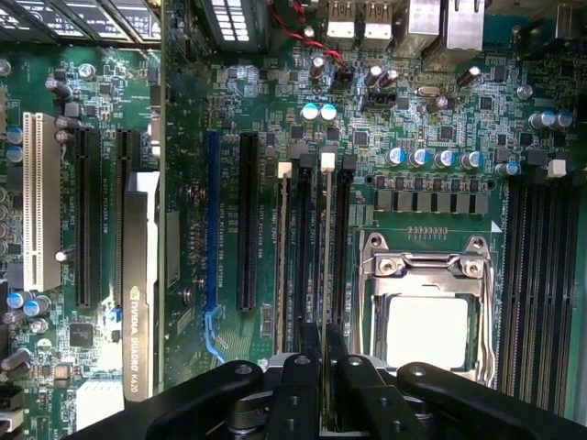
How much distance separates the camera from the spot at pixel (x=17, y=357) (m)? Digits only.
0.183
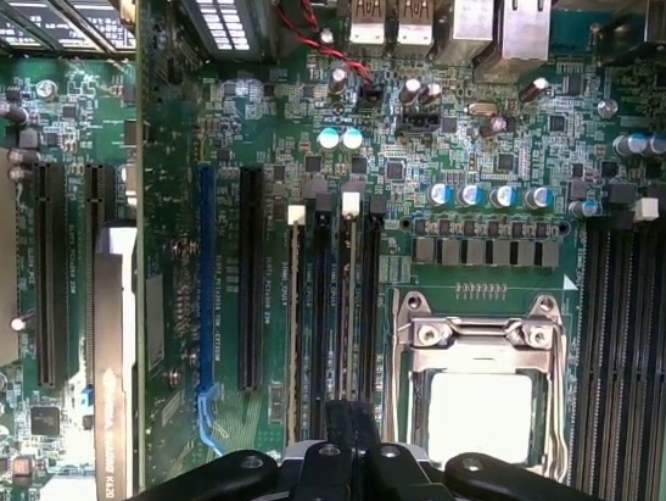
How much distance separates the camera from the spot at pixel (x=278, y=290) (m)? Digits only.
0.198
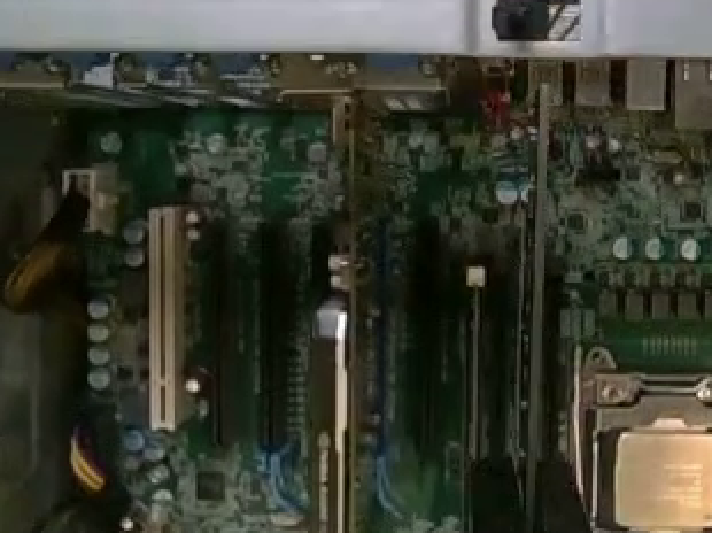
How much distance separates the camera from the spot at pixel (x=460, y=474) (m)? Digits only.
0.365
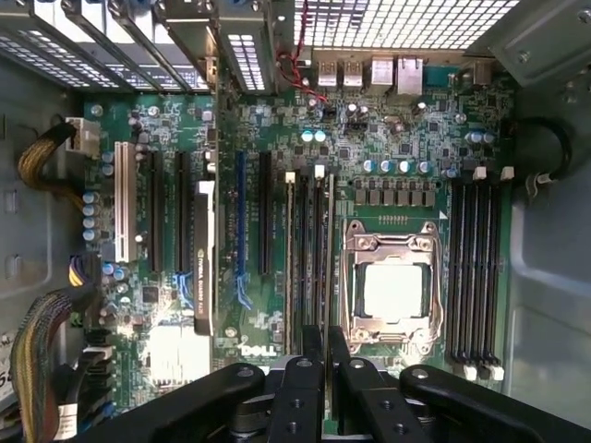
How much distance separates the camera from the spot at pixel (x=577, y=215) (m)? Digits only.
0.217
